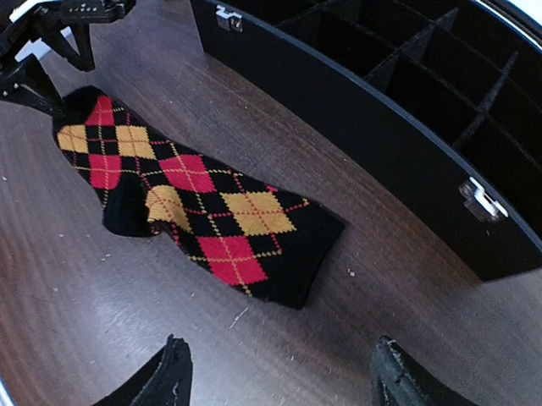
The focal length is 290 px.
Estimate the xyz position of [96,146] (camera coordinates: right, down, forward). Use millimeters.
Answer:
(-168, -51, 232)

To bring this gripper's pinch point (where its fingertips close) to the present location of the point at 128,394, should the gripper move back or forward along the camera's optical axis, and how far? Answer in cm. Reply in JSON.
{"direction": "back", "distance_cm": 3.7}

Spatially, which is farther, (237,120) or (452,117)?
(237,120)

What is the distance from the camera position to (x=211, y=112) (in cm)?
24.4

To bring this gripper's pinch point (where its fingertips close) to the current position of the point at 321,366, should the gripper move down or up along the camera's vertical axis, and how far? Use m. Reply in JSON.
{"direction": "down", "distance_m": 0.055}

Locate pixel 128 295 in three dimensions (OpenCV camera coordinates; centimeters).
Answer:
(-10.9, 7.0, 18.7)

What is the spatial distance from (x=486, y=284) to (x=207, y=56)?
1.116 feet

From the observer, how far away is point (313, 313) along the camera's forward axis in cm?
18.1

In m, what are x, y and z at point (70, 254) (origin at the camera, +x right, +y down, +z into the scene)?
(-0.174, 0.045, 0.199)

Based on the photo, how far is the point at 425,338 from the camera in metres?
0.170

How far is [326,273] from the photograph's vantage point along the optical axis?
0.191 m

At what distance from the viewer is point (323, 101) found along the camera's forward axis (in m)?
0.195

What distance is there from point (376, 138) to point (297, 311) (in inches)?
4.99

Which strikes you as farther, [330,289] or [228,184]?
[228,184]

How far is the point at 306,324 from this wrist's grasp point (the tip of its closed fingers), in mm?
93

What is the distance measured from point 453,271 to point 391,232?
0.200 ft

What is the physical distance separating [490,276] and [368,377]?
0.118 meters

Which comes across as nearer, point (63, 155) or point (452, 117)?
point (452, 117)

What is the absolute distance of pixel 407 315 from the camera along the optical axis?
0.582 ft

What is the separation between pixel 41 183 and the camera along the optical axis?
225 millimetres

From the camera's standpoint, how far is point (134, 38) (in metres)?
0.299

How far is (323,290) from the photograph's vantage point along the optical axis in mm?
187

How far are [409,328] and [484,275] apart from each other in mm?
74

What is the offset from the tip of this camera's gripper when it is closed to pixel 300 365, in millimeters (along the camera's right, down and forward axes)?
(15, 54, 76)

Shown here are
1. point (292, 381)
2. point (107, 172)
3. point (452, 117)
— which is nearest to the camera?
point (292, 381)

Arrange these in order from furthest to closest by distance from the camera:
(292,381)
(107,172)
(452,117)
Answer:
(107,172), (452,117), (292,381)

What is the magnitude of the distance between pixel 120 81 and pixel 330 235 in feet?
0.891
